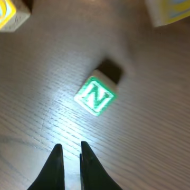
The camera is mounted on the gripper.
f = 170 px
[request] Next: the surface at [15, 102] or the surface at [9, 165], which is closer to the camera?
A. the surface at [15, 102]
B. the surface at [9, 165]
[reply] A
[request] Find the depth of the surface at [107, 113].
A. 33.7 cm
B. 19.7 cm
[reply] B
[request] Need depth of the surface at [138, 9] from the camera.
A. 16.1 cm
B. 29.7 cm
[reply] A
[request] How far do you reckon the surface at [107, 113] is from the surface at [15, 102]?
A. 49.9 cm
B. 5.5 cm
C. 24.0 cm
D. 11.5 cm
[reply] D
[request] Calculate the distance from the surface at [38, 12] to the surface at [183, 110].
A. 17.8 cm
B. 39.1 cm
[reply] A
